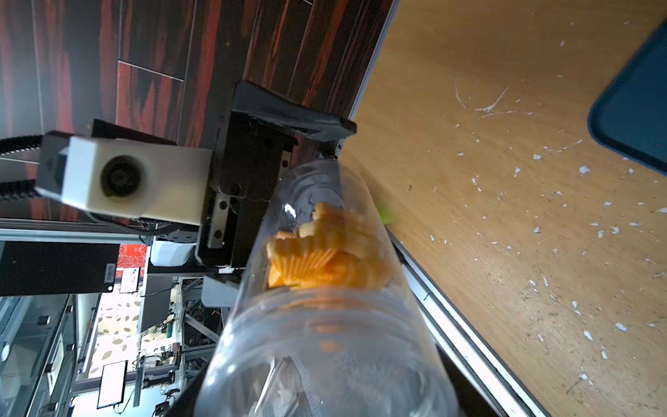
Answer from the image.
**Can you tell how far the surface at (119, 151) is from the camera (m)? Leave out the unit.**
0.124

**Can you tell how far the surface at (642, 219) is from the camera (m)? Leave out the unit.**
0.279

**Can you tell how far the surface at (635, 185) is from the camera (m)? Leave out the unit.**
0.284

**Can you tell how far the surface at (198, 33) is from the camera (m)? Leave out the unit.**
0.526

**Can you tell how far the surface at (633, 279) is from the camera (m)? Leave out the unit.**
0.281

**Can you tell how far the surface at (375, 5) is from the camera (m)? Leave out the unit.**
0.642

